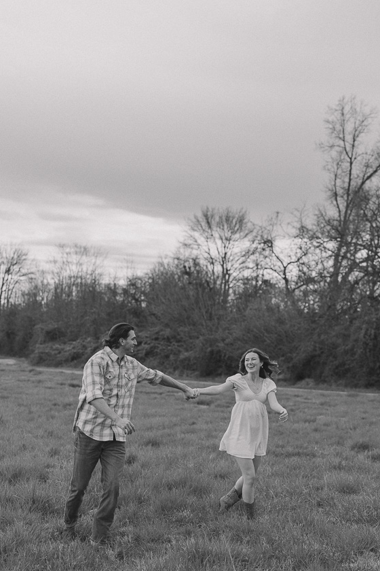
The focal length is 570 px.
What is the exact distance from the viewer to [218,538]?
17.3 feet

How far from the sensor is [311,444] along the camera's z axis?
10.1 m

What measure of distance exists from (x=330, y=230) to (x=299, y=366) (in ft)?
20.0

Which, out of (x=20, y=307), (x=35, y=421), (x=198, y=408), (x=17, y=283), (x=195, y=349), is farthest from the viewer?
(x=17, y=283)

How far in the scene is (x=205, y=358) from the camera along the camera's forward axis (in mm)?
29137

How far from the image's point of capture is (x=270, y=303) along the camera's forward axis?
91.3ft

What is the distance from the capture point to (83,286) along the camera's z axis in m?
48.0

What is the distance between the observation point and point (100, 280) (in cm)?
4848

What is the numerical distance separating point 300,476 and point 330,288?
713 inches

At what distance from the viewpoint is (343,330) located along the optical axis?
79.6ft

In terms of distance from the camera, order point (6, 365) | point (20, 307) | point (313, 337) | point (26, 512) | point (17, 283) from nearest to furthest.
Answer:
point (26, 512) → point (313, 337) → point (6, 365) → point (20, 307) → point (17, 283)

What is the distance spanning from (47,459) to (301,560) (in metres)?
4.44

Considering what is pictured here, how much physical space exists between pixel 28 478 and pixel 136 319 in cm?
3065

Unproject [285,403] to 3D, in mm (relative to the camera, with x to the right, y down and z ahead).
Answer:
(2822, 3489, 17034)

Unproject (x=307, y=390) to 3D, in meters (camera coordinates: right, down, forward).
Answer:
(4.59, 4.12, 22.58)

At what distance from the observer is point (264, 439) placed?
6.43 metres

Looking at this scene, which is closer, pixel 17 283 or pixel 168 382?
pixel 168 382

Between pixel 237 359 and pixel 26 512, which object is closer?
pixel 26 512

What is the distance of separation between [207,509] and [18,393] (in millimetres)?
12561

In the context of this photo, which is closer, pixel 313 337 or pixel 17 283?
pixel 313 337

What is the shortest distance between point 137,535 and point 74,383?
1688 cm

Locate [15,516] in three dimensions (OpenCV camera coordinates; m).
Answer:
(-1.74, 2.31, 5.69)

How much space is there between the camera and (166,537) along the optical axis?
214 inches
